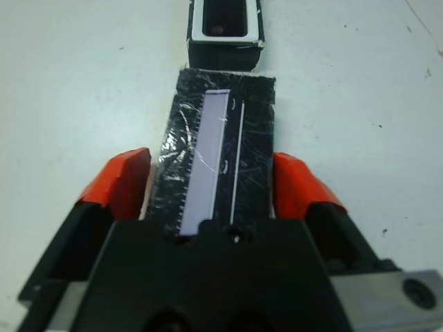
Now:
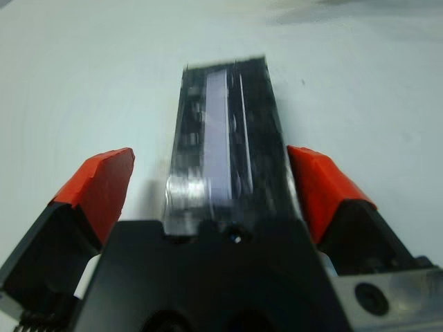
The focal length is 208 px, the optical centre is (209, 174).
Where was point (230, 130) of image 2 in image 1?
moved
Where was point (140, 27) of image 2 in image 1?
out of view
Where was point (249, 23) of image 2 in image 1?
out of view
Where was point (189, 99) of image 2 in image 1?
moved
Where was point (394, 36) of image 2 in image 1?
out of view
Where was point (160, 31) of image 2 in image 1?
out of view
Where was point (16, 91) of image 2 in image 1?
out of view
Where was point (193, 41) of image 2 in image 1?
out of view
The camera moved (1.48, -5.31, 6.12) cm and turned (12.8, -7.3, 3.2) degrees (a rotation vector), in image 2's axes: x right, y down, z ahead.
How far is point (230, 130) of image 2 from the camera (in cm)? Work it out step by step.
In image 1: it moved, so can't triangulate
Depth ≈ 11.4 cm
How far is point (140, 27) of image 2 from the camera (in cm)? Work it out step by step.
In image 1: out of view, so can't triangulate
Depth ≈ 24.3 cm
